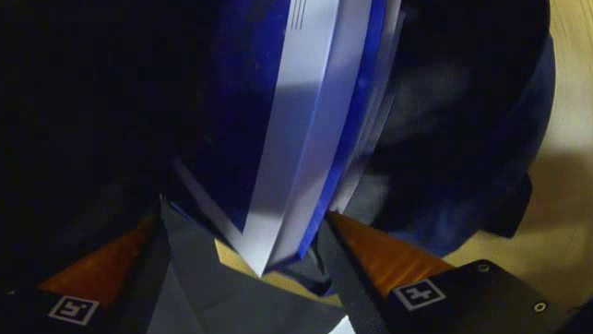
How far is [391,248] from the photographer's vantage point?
0.393 ft

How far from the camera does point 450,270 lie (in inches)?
3.73

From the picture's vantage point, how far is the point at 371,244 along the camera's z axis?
0.125 metres

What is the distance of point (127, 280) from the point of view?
8.7 cm

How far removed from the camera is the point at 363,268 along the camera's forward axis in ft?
0.352

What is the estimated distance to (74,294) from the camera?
7.0 cm

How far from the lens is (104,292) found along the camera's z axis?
7.6cm

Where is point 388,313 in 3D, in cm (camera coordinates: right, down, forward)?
(3.1, 5.2, 7.8)

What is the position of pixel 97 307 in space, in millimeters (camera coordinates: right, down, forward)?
(-55, 54, 66)

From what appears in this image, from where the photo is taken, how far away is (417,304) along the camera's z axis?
7.8cm

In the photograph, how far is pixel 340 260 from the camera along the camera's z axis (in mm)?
124
